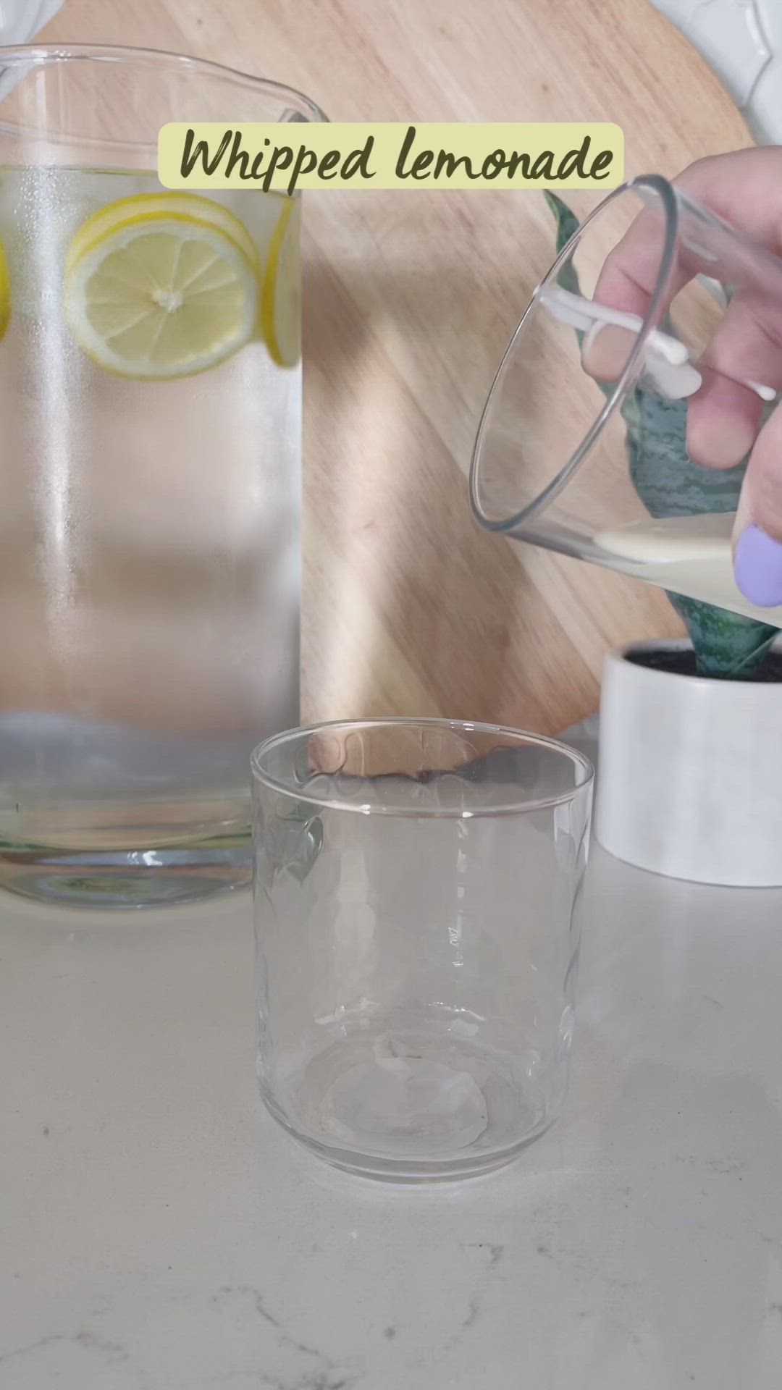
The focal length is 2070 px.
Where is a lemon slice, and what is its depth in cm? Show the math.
Position in the image: (161, 285)
Endpoints: (64, 302), (256, 268)
Span in the image = sqrt((256 - 64)^2 + (302 - 268)^2) = 195 px
True span: about 5.6 cm
Distance from the camera = focal length * true span / span in the image = 2070 * 5.6 / 195 = 59.4 cm
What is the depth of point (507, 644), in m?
0.802
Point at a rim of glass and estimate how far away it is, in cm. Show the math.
Position in the image: (628, 368)
Endpoints: (494, 530), (667, 179)
Span in the image = sqrt((667 - 494)^2 + (530 - 179)^2) = 391 px
True span: about 8.6 cm
Distance from the camera = focal length * true span / span in the image = 2070 * 8.6 / 391 = 45.5 cm
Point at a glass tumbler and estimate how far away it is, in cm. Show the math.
Position in the image: (415, 941)
Endpoints: (410, 1179), (423, 720)
Span in the image = sqrt((423 - 410)^2 + (1179 - 720)^2) = 459 px
True span: about 11.3 cm
Distance from the camera = focal length * true span / span in the image = 2070 * 11.3 / 459 = 51.0 cm
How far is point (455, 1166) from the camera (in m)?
0.474
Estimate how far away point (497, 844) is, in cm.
50.2
